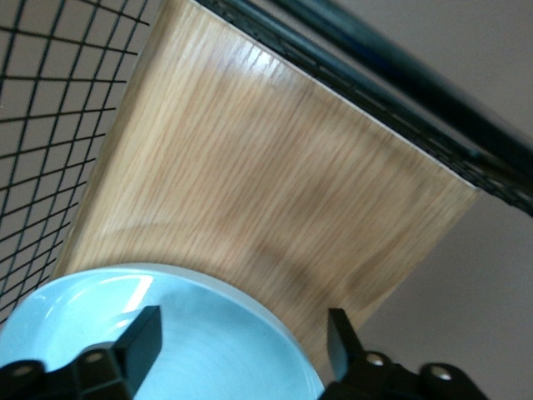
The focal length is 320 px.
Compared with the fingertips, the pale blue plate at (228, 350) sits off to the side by 1.0 cm to the left.
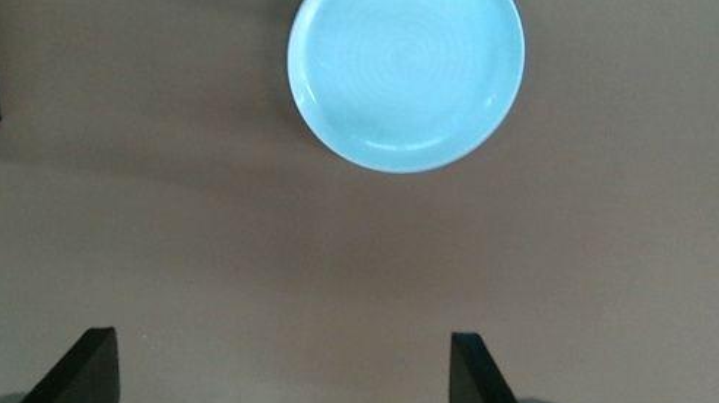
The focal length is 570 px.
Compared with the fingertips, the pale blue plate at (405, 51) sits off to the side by 7.7 cm to the right.
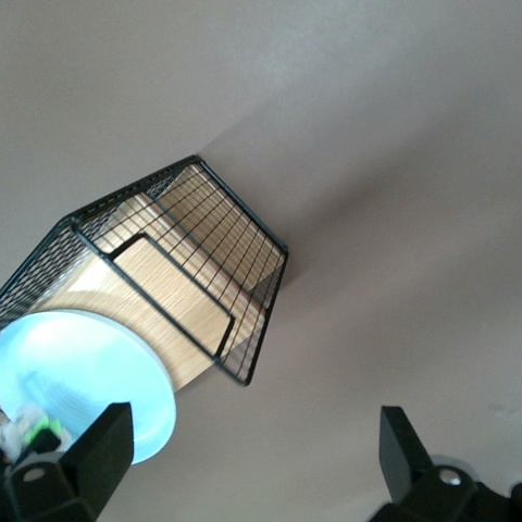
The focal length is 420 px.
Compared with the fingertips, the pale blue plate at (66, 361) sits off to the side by 20.0 cm to the left.
